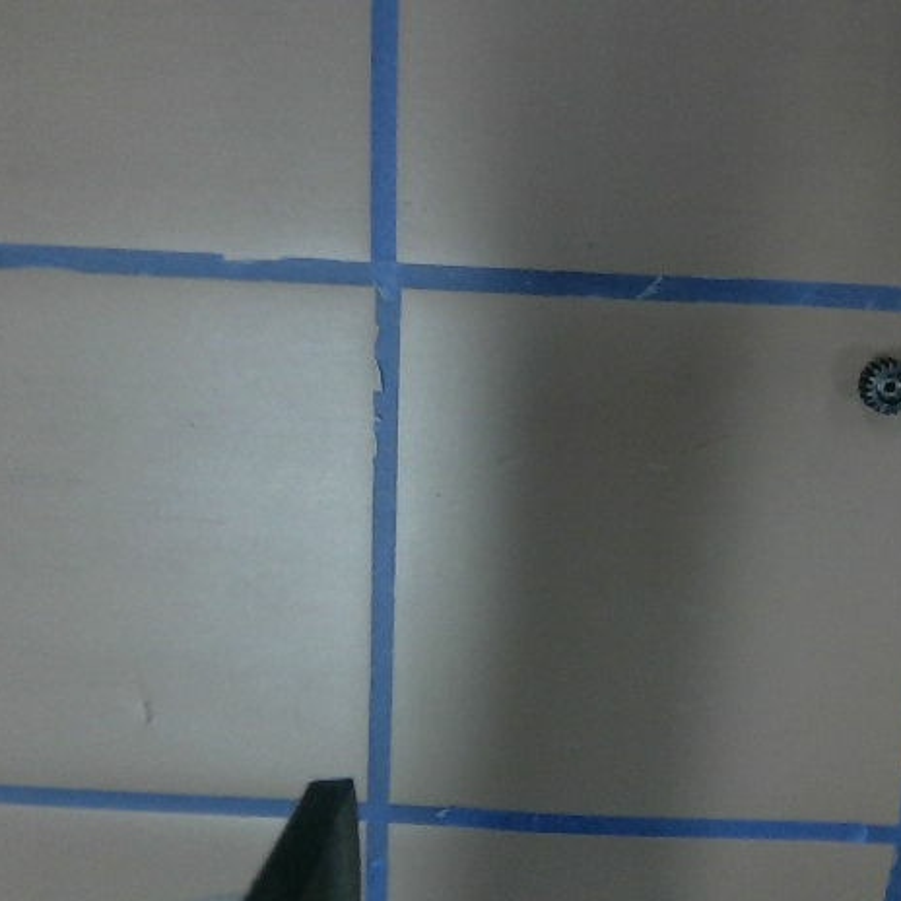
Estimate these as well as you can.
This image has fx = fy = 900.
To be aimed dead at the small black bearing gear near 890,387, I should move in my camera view up.
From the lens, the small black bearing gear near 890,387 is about 35.9 centimetres away.
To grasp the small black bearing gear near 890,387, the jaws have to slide right.
